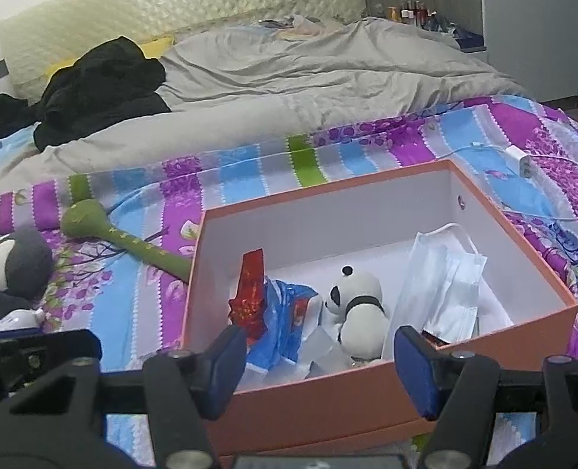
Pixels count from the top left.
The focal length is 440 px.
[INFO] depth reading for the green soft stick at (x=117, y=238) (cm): 74.0
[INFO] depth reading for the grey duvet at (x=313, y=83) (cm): 105.7
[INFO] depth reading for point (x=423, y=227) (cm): 60.4
